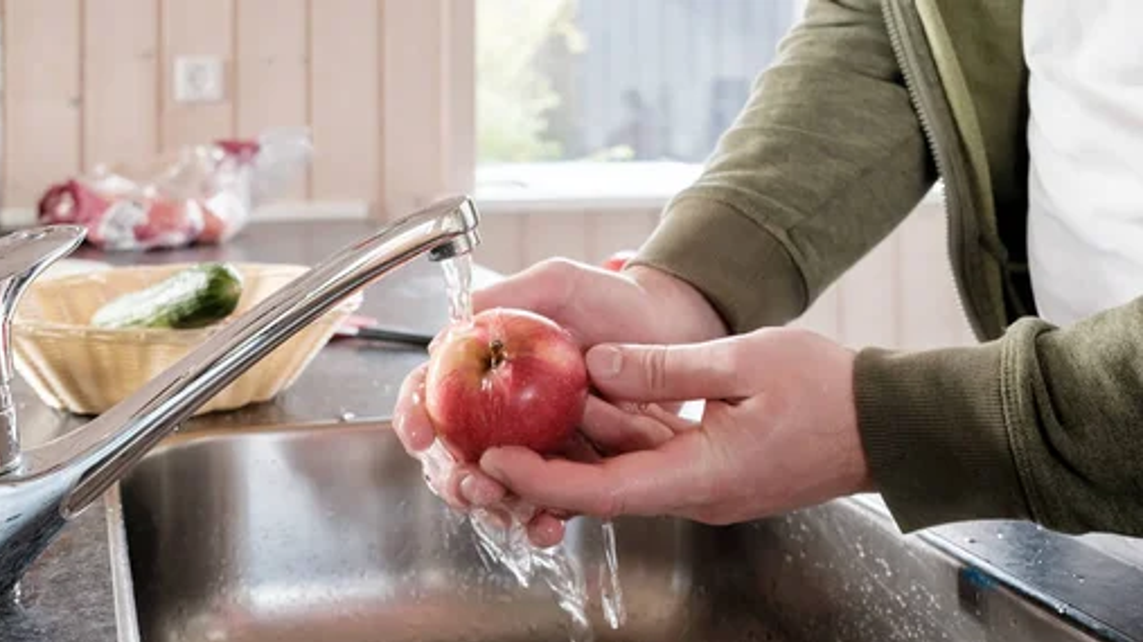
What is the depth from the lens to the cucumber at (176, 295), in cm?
122.2
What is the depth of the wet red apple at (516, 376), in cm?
88.1
